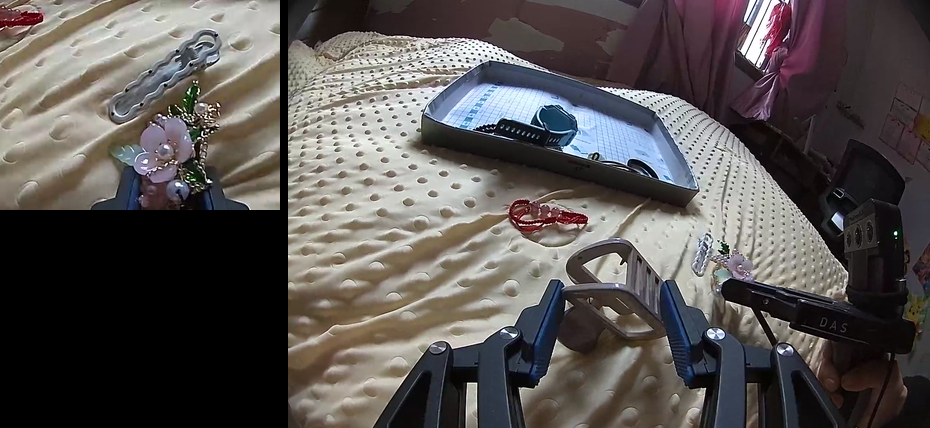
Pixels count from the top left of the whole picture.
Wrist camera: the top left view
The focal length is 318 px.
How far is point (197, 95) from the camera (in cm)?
12.6
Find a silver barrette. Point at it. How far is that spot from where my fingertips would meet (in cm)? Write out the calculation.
Where the fingertips would meet: pixel (171, 183), depth ~ 12.9 cm
Silver barrette: pixel (169, 76), depth ~ 13.4 cm
Ahead = object depth - fingertip depth = 13.4 - 12.9 = 0.5 cm
Right of the fingertips ~ -0.1 cm
Down from the fingertips ~ -4.5 cm
Distance = sqrt(ahead**2 + right**2 + down**2) = sqrt(0.5**2 + (-0.1)**2 + (-4.5)**2) = 4.5 cm
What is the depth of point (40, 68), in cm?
16.4
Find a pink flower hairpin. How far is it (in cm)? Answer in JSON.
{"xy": [166, 150], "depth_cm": 11.1}
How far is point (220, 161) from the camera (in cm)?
11.3
